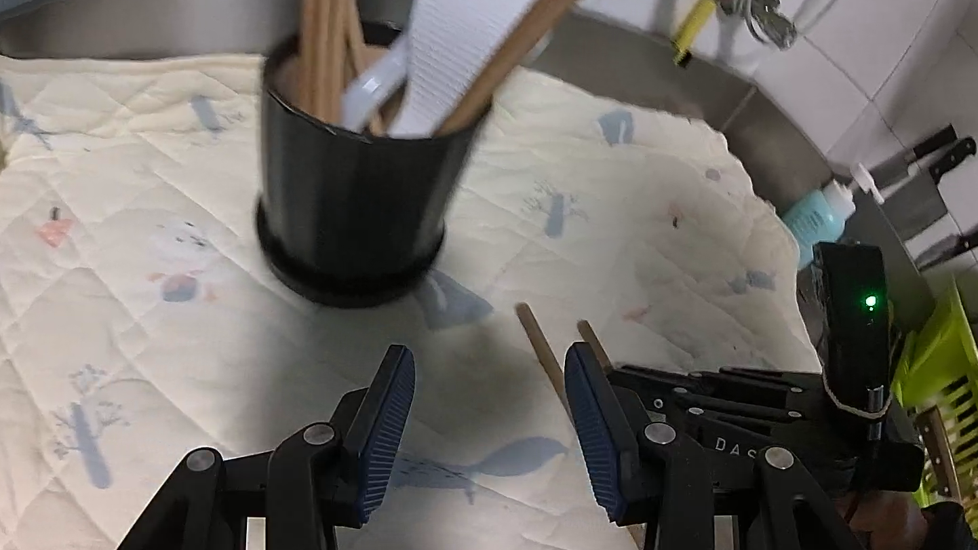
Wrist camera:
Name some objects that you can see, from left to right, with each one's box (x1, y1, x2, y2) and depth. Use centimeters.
- black utensil holder: [256, 37, 484, 307], 16.4 cm
- wooden chopstick: [515, 302, 570, 418], 23.4 cm

